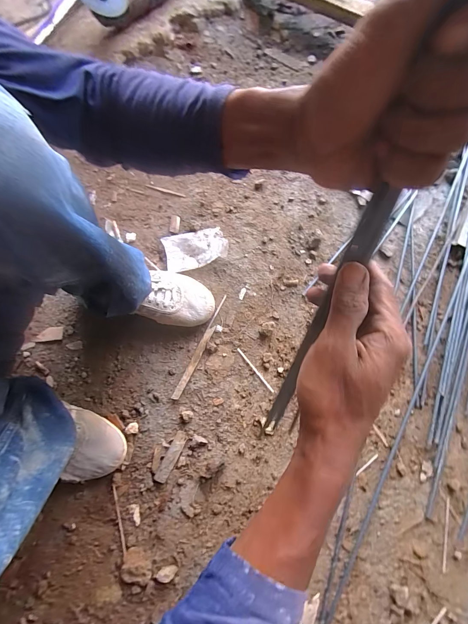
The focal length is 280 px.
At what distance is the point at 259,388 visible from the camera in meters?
0.553

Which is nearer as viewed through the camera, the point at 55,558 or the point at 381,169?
the point at 381,169

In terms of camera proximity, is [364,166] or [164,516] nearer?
[364,166]

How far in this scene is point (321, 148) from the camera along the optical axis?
183 millimetres

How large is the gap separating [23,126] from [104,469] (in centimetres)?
49.5

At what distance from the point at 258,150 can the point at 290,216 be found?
0.445m

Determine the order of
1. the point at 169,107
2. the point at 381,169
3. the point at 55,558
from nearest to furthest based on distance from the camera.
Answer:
the point at 381,169 → the point at 169,107 → the point at 55,558

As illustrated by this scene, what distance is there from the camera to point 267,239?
62.7 centimetres

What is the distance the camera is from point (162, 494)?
1.679 feet

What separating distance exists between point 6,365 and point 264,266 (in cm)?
46.4

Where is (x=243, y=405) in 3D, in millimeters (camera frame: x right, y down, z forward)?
(22, 175, 547)

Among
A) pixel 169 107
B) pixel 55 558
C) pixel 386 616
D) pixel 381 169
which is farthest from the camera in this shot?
pixel 55 558

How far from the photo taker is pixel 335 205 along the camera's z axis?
64.8cm

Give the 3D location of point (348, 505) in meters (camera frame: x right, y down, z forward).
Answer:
(0.198, 0.331, 0.485)

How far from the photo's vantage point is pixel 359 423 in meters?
0.188

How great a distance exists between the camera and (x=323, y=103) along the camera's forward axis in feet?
0.531

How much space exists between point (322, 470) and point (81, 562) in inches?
20.55

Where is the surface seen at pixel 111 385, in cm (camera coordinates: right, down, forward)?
(-22.8, 13.7, 56.1)

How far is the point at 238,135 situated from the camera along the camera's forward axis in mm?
225

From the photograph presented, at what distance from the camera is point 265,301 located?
59.7cm

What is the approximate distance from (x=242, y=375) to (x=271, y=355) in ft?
0.228

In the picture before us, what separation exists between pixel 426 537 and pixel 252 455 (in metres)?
0.313

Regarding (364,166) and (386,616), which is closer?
(364,166)
